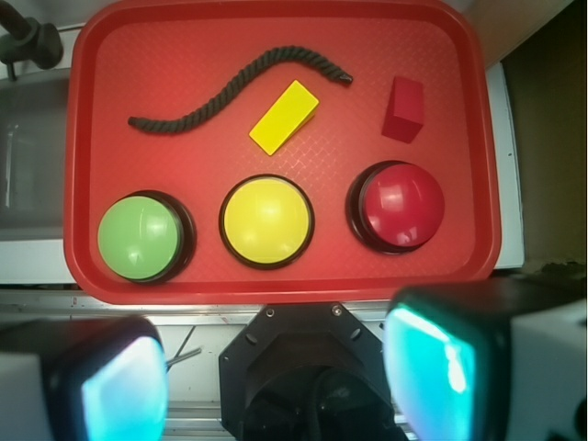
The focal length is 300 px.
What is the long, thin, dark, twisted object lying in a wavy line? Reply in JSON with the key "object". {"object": "rope"}
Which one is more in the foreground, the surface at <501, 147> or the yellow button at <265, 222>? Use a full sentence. Depth-wise, of the surface at <501, 147> and the yellow button at <265, 222>, the nearer is the yellow button at <265, 222>.
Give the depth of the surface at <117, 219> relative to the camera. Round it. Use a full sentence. In this image, the depth of the surface at <117, 219> is roughly 25 centimetres.
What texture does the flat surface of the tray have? The tray's surface has a fine raised, crisscross-like texture.
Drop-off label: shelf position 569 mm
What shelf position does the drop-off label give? The drop-off label gives a shelf position of 569 mm.
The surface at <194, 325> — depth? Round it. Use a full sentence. The surface at <194, 325> has a depth from the camera of 29 centimetres.
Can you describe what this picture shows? A view from above shows a red tray holding a dark rope, a yellow block, a red block and three domed buttons in green, yellow and red, with parts of a gripper at the bottom edge.
